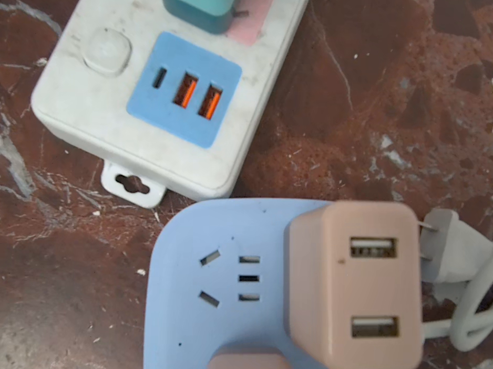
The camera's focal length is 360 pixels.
* **lens-to-light-blue square socket block at column 219, row 244 distance (cm):** 12.9
* **3D dist the light-blue square socket block at column 219, row 244 to the blue square socket at column 188, row 83 (cm):** 6.0
* **width (the blue square socket at column 188, row 83) (cm):** 3.4
* **depth to the blue square socket at column 188, row 83 (cm):** 13.8
* **the white power strip at column 118, row 21 camera distance (cm):** 13.3
